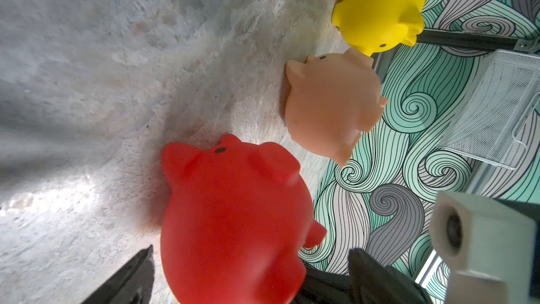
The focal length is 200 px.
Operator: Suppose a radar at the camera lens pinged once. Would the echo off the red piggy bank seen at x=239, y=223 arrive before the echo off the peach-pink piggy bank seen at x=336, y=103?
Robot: Yes
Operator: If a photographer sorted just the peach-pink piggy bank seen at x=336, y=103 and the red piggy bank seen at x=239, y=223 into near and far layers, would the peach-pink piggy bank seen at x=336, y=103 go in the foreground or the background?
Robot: The background
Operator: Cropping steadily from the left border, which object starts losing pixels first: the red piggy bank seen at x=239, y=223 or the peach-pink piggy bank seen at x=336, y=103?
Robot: The red piggy bank
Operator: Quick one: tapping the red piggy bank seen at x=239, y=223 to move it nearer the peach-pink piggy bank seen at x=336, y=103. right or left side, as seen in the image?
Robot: Left
